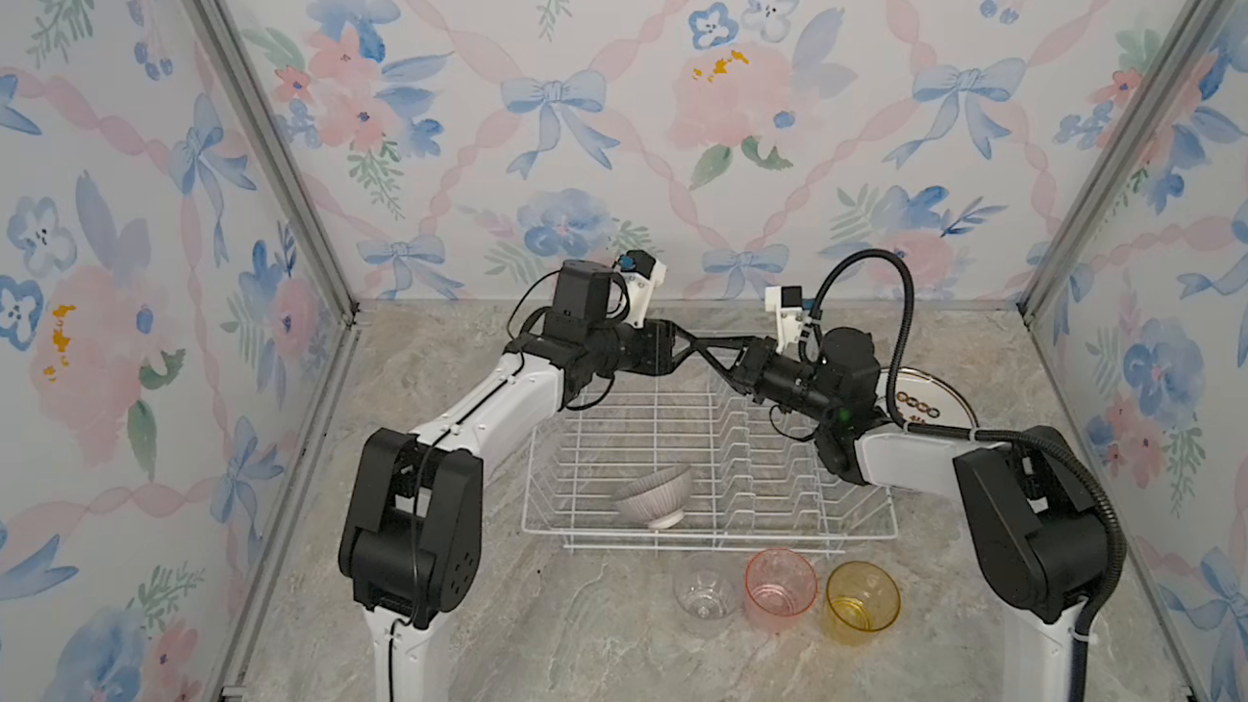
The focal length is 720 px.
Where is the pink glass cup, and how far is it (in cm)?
(779, 591), 90.6 cm
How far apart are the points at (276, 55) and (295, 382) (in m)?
0.473
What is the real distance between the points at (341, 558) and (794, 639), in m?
0.557
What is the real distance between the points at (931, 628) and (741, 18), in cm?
79.6
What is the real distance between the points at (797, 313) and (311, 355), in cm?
78.7
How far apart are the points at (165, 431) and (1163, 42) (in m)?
1.288
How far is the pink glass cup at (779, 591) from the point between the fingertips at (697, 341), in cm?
33.2
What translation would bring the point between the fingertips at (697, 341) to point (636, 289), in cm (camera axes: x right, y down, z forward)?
-7.8, -6.0, -5.3
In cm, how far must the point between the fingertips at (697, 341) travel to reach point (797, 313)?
13.0
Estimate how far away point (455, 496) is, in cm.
53.0
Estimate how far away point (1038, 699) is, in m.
0.605
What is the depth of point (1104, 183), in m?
1.042
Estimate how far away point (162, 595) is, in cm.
80.2
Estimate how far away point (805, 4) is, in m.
0.892
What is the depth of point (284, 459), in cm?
108.2
